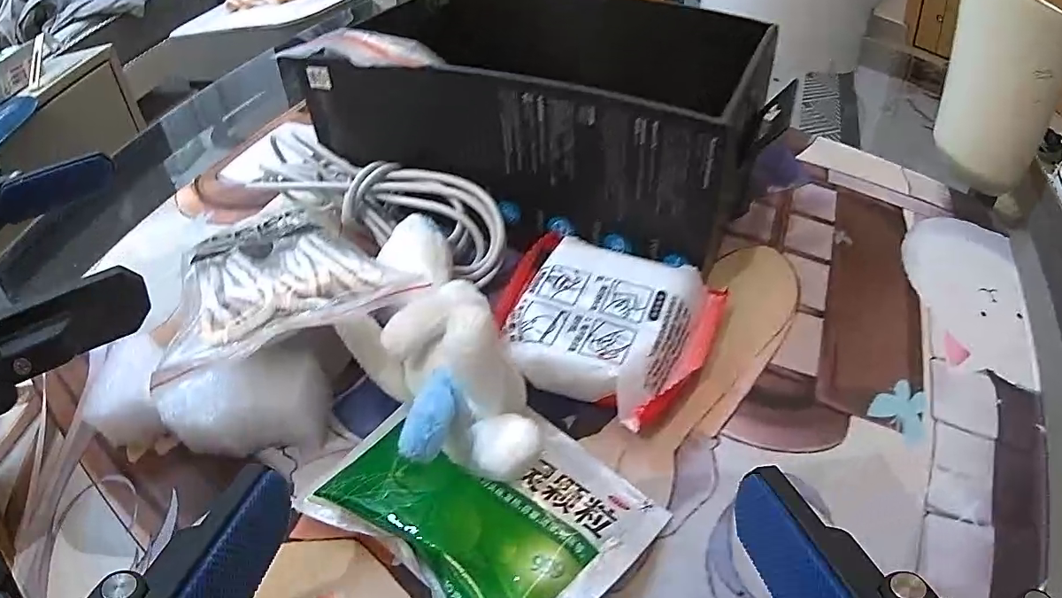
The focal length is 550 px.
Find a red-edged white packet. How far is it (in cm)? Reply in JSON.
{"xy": [602, 317], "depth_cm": 15.5}
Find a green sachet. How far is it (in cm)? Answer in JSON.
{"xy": [488, 540], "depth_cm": 12.3}
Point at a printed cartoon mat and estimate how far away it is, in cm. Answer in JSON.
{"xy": [885, 415], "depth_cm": 14.7}
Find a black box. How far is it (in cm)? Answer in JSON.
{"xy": [550, 105], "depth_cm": 15.8}
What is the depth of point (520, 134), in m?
0.172
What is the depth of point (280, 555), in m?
0.134
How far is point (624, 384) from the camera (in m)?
0.142
